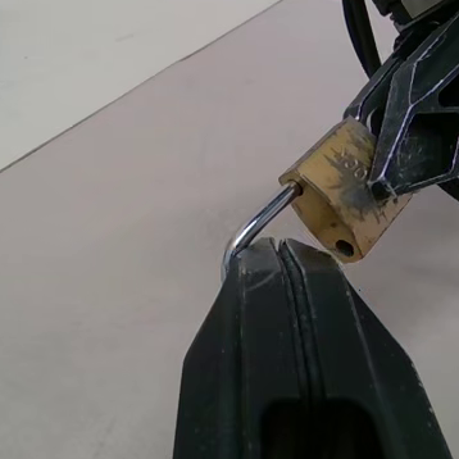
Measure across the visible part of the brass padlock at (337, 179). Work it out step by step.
True span ≈ 2.3 cm
Opposite edges: (310, 149), (384, 230)
Span in the image = √((384 − 310)² + (230 − 149)²) = 110 px
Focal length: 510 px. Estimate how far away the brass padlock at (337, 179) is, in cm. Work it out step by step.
Distance = focal length × true span / span in the image = 510 × 2.3 / 110 = 10.7 cm
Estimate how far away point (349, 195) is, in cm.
10.1
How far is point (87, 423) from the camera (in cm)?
18.7
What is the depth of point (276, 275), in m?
0.079
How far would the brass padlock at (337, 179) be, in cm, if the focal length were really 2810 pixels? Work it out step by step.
Distance = focal length × true span / span in the image = 2810 × 2.3 / 110 = 58.8 cm
